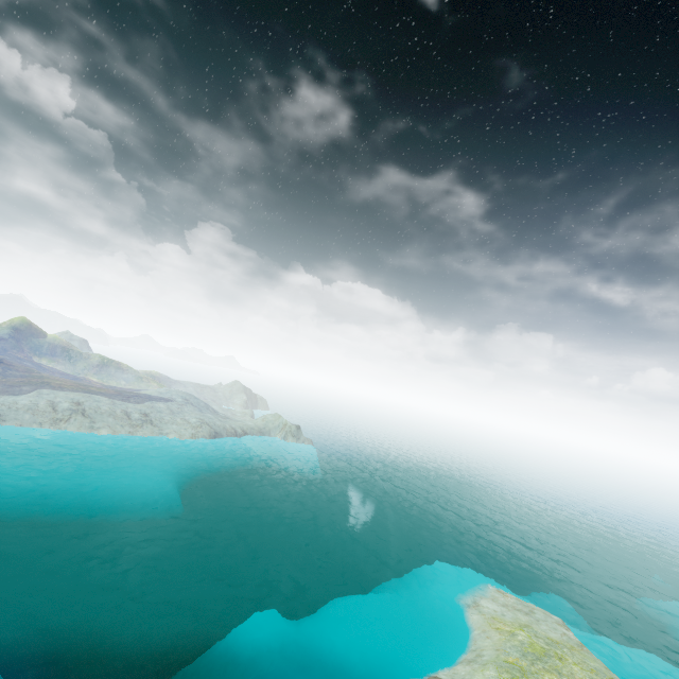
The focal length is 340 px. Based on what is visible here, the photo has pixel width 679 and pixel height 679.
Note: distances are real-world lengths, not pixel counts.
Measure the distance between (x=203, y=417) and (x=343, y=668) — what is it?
43.1 m

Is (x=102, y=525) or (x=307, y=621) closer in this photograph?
(x=307, y=621)

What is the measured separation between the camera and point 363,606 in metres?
20.3

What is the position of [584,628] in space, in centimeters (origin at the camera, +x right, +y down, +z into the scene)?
(1957, 2314, 2717)

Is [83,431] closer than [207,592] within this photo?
No

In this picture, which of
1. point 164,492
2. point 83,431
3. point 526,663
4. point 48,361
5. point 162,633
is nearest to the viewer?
point 526,663

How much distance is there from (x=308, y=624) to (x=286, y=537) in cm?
2891

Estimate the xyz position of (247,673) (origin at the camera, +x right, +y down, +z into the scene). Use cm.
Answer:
(-407, 1478, 1504)

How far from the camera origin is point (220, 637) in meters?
27.1

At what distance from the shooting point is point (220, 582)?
3241 centimetres

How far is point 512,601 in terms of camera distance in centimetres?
2244

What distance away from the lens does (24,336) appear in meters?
60.0

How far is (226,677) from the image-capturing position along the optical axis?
15219 mm

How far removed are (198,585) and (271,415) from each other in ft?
112

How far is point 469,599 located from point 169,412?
43889 millimetres

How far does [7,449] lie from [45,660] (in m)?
19.0

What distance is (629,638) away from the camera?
3578 centimetres

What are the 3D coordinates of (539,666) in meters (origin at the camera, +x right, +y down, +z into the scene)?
(9.08, 14.85, 15.41)

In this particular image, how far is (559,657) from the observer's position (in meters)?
16.7

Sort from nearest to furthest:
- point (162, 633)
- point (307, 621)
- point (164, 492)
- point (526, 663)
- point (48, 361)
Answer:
point (526, 663) → point (307, 621) → point (162, 633) → point (164, 492) → point (48, 361)

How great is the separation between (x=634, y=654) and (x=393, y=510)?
47519mm

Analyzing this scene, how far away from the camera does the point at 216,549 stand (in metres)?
37.9
